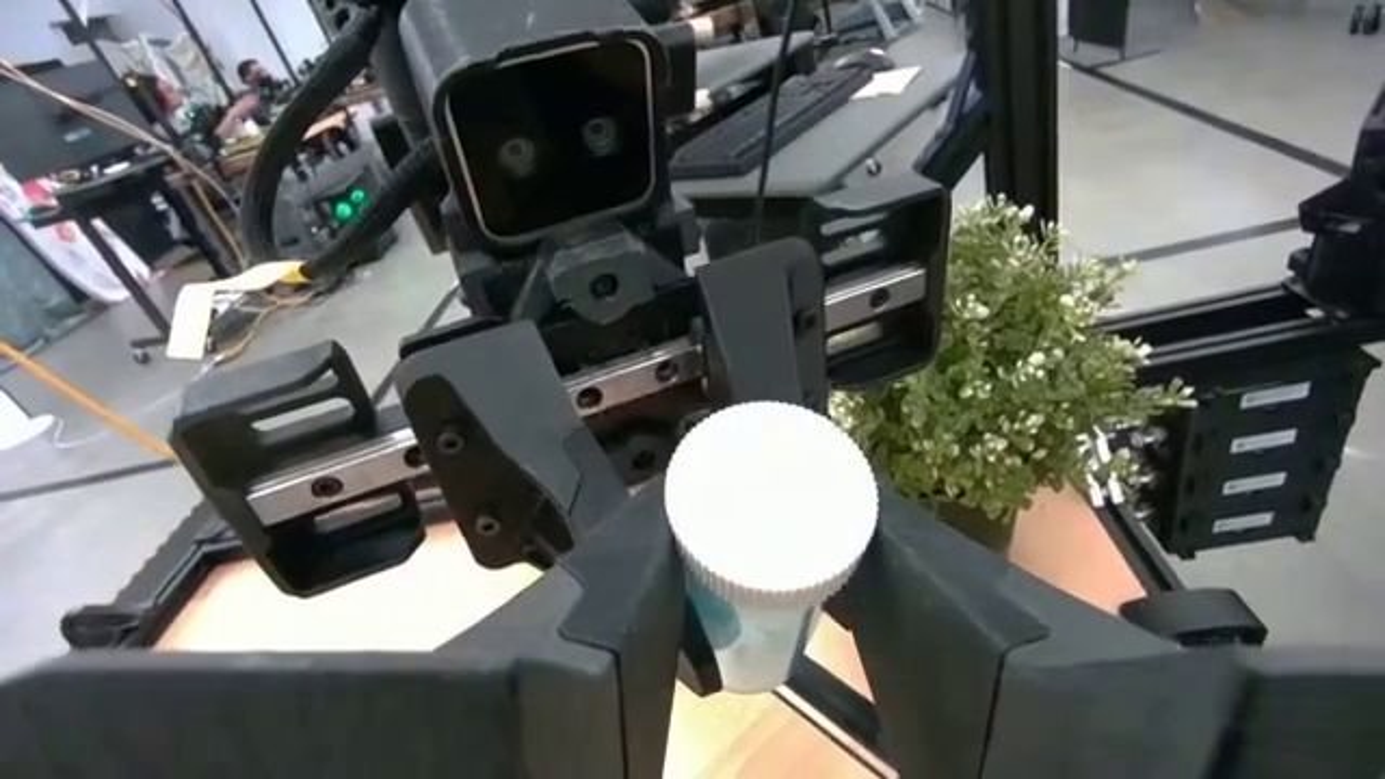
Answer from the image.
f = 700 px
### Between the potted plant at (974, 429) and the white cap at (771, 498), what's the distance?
0.247 metres

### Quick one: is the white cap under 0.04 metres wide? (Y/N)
Y

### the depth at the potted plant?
0.312 metres

